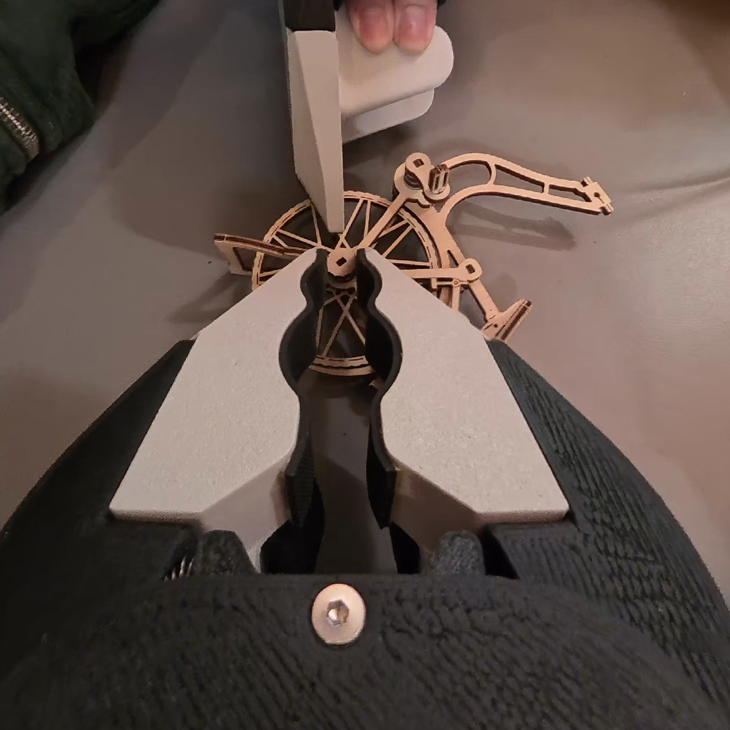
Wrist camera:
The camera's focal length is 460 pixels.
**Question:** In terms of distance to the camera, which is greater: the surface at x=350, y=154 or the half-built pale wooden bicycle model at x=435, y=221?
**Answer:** surface at x=350, y=154

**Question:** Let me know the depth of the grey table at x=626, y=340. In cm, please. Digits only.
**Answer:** 16.2

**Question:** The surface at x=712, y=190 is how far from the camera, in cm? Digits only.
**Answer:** 17.7

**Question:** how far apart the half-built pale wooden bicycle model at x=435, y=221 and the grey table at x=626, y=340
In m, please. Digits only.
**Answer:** 0.076

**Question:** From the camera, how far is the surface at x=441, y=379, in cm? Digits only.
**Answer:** 8.8

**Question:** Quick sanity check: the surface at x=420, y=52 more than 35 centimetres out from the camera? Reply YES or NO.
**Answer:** NO

